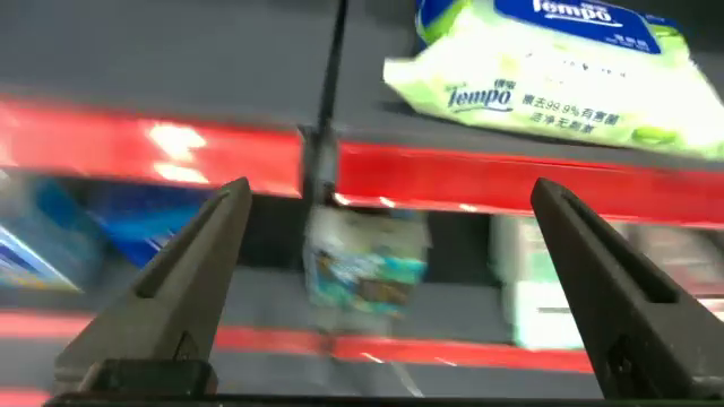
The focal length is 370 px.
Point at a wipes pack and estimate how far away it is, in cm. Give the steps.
Pixel: (567, 68)
Endpoints: (424, 48), (712, 88)
Apparent span = √((712 − 424)² + (88 − 48)²) = 291 px
Real span ≈ 16.1 cm
Distance = focal length × real span / apparent span = 370 × 16.1 / 291 = 20.5 cm
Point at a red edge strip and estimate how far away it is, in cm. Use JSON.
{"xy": [24, 326], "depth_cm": 55.3}
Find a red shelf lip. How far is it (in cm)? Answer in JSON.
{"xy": [66, 140], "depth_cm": 22.5}
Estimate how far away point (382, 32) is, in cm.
29.2
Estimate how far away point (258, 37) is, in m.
0.271
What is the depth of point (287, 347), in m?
0.581
